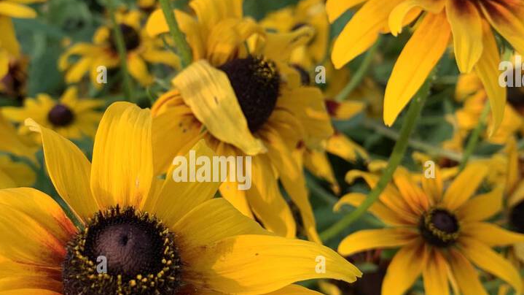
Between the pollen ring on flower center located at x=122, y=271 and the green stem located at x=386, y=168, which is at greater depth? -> The green stem
